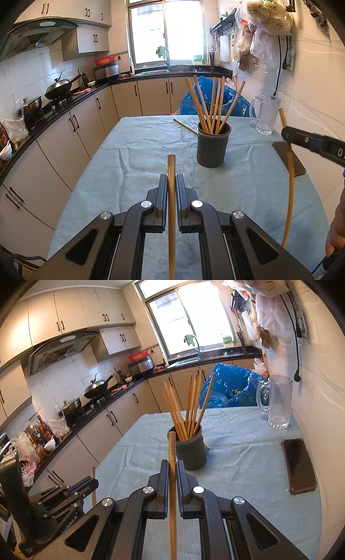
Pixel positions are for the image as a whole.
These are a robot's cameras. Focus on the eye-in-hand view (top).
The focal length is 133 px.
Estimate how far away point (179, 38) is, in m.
1.506
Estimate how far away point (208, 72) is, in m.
1.268
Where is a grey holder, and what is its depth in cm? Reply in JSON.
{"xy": [213, 146], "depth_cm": 29.0}
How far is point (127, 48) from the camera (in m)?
1.547
